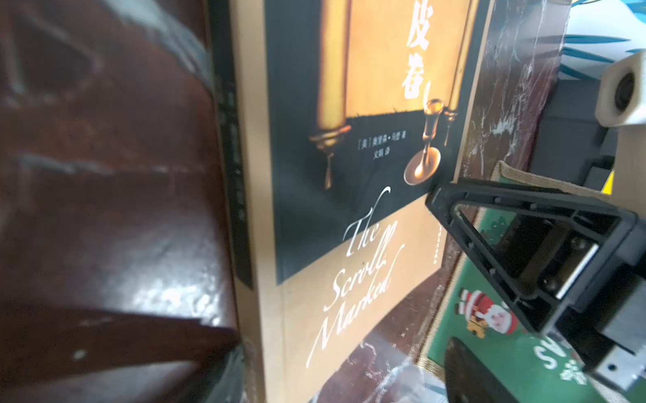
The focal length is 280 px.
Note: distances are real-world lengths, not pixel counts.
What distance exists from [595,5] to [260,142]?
2.245 ft

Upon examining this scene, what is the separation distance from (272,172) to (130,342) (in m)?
0.053

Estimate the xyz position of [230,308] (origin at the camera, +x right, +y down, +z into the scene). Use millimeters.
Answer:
(-29, 32, 92)

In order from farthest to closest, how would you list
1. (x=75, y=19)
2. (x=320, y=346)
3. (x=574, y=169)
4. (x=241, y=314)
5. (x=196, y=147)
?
(x=574, y=169) → (x=320, y=346) → (x=241, y=314) → (x=196, y=147) → (x=75, y=19)

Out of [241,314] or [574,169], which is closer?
[241,314]

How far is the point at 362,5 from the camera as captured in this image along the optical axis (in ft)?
0.243

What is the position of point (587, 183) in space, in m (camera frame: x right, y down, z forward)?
(0.517, -0.034, 0.495)

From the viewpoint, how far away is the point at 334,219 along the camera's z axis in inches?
3.75

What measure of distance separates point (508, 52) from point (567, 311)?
0.704 feet

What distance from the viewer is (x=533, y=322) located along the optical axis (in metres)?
0.125

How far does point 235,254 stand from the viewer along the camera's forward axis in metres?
0.082

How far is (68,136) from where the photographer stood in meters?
0.053

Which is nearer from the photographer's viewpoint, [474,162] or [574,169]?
[474,162]

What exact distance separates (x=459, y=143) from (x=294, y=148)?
0.128 meters

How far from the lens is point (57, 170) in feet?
0.176

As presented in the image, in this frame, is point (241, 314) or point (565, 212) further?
point (565, 212)

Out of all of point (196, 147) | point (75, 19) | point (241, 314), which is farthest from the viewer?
point (241, 314)

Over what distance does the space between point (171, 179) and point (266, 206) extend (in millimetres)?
22

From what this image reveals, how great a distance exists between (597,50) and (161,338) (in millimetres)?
788

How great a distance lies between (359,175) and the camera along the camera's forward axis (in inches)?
3.84

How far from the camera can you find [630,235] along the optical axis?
0.105 metres

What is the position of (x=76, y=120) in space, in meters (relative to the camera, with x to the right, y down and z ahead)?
(-0.044, -0.014, 0.053)

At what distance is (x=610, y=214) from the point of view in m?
0.107
